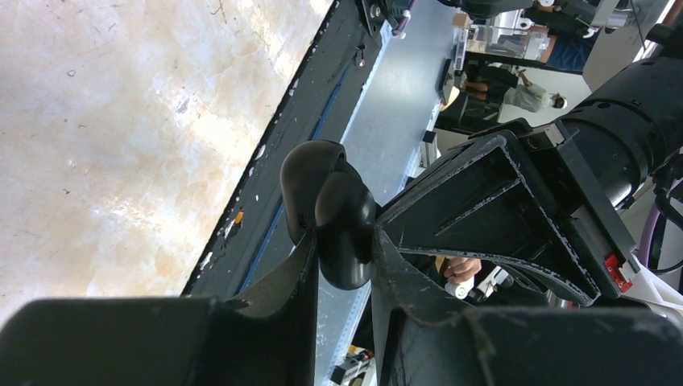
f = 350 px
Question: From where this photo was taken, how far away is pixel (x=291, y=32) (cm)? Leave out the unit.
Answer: 27.3

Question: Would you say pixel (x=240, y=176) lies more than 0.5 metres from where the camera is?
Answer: nope

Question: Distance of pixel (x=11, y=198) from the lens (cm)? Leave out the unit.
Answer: 14.0

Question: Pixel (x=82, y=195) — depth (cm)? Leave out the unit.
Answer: 16.4

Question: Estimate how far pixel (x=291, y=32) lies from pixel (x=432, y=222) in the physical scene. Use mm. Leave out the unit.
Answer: 192

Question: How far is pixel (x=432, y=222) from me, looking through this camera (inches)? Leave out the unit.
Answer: 6.9

